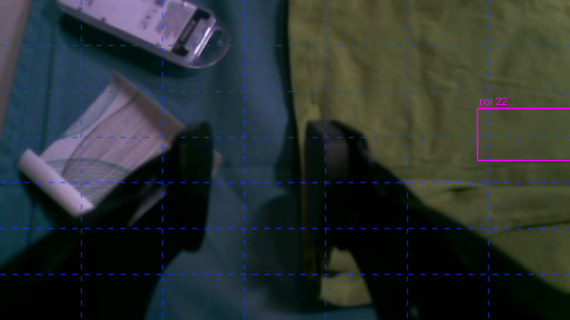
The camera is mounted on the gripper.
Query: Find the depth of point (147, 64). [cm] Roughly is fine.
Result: Approximately 25 centimetres.
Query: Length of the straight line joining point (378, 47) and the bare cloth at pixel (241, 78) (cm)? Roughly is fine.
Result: Approximately 11 centimetres.
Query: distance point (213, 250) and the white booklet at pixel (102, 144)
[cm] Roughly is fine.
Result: Approximately 12 centimetres.
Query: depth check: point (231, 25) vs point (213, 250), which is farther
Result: Point (231, 25).
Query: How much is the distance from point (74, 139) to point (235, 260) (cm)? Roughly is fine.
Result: Approximately 16 centimetres.
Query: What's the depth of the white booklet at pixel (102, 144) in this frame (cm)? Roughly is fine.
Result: Approximately 23 centimetres.
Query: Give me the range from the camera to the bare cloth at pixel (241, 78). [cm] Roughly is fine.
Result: Approximately 24 centimetres.
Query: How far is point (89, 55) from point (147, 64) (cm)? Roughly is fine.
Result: Approximately 5 centimetres.
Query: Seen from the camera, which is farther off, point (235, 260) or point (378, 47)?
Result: Point (378, 47).
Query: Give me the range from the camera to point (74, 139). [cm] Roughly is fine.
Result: Approximately 23 centimetres.
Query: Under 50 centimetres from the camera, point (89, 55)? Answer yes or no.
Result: Yes.
